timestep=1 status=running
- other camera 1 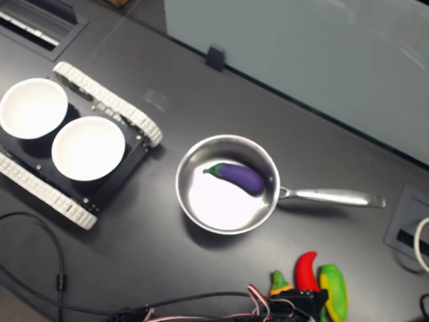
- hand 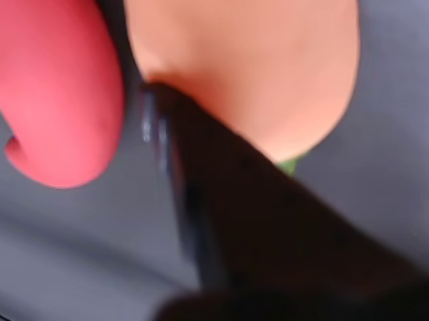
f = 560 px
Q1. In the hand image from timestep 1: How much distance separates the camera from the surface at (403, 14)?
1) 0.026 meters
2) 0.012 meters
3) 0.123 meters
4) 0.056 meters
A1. 3)

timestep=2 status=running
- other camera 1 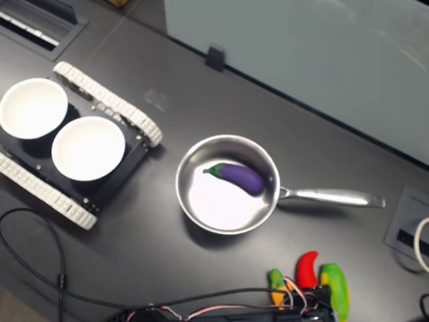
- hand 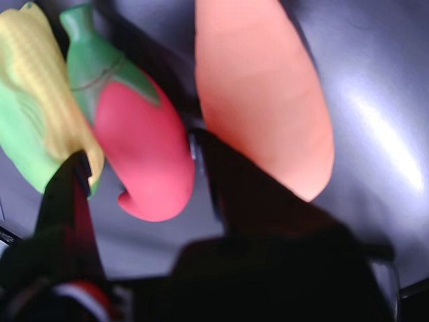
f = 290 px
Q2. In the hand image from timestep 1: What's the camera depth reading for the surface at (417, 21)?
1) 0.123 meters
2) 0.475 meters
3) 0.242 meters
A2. 1)

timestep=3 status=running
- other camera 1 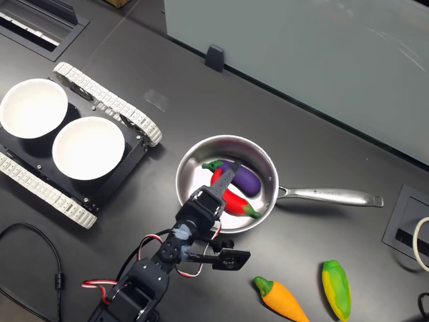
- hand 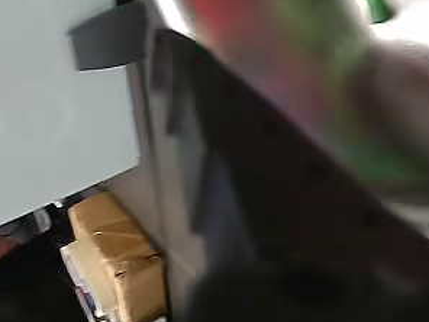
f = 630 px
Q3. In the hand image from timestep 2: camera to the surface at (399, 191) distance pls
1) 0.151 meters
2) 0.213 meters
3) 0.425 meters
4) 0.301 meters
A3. 1)

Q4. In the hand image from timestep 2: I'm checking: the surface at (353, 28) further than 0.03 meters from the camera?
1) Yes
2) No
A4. 1)

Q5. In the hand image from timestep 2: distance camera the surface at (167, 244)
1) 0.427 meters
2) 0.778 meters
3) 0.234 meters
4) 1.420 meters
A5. 3)

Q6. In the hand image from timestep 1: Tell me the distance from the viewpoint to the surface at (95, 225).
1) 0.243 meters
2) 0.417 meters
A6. 1)

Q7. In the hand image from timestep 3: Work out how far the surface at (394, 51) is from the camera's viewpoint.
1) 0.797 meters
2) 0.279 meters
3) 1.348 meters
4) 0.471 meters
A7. 2)

